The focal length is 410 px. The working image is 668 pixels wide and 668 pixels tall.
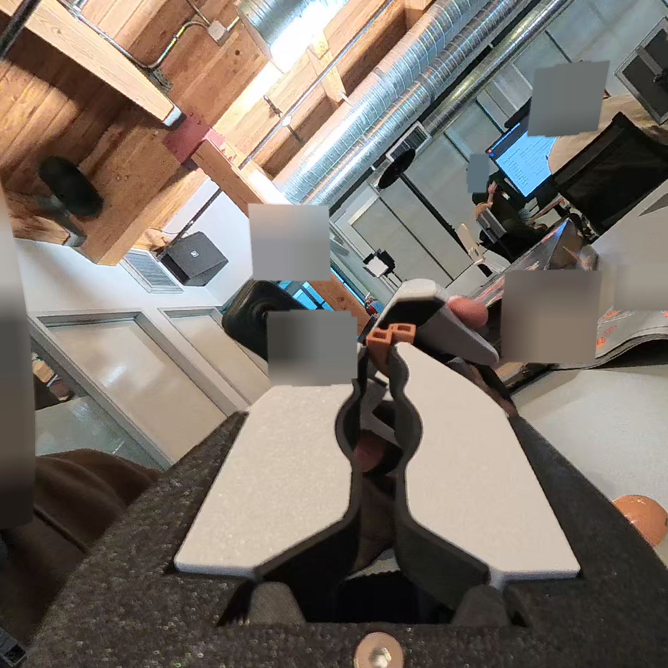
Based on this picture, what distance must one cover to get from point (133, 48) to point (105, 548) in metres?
3.78

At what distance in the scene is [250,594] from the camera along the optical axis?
60 millimetres

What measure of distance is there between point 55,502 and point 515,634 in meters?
0.41

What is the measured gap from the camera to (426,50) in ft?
14.79

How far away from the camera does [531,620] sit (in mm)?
52

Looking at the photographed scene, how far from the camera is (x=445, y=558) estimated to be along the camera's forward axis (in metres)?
0.06

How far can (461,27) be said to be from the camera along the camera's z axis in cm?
452.4

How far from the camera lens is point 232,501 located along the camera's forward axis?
7.4 centimetres

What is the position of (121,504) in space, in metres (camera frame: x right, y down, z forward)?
(-0.192, 0.161, 0.388)

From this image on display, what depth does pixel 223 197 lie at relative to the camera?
4691mm

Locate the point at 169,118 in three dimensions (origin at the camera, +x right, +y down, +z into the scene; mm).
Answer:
(-1112, -1465, 3194)

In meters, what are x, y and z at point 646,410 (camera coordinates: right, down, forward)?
(0.190, 0.047, 0.224)

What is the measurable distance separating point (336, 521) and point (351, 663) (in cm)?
2.3

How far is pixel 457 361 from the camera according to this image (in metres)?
0.21

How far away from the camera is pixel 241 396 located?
3642 millimetres
